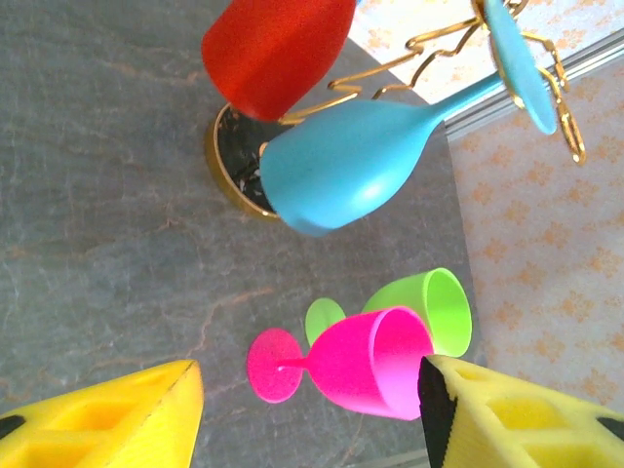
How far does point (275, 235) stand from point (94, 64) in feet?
0.828

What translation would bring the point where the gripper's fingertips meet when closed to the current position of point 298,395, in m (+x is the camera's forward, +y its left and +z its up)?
(0.327, 0.010, -0.142)

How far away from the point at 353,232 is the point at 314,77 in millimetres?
330

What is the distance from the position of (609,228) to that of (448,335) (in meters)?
0.540

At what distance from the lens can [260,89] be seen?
0.852 ft

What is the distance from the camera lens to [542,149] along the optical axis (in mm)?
823

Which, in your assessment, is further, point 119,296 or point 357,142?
point 119,296

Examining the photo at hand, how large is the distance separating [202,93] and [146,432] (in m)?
0.438

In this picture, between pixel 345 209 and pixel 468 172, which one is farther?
pixel 468 172

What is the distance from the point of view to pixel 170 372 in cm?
8.2

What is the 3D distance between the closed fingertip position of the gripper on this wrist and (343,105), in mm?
204

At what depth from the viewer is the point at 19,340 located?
0.881ft

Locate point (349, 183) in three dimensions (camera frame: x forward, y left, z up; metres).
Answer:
(0.240, -0.026, 0.032)

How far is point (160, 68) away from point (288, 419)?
0.401m

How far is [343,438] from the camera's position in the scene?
0.447 meters

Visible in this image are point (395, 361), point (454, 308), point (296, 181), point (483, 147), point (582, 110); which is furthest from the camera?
point (483, 147)

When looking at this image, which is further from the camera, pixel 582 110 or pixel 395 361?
pixel 582 110

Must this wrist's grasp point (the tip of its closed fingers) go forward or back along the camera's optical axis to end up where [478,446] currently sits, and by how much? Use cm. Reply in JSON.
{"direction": "back", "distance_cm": 3.2}

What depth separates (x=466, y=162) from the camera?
946 mm

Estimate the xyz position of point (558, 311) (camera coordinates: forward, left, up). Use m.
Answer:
(0.739, -0.488, -0.149)

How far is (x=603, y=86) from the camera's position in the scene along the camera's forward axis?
76.4cm

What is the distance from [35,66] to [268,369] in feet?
1.154

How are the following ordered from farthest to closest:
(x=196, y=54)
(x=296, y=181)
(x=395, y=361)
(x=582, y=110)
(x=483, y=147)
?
(x=483, y=147) > (x=582, y=110) > (x=196, y=54) > (x=395, y=361) > (x=296, y=181)

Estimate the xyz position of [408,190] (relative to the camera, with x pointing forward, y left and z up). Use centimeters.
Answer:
(72.1, -18.9, 8.3)

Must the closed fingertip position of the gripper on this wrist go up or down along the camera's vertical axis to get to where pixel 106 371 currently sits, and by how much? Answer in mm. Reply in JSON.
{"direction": "down", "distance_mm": 73}

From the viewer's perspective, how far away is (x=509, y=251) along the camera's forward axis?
82.9 centimetres

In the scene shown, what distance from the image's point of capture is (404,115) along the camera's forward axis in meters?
0.229
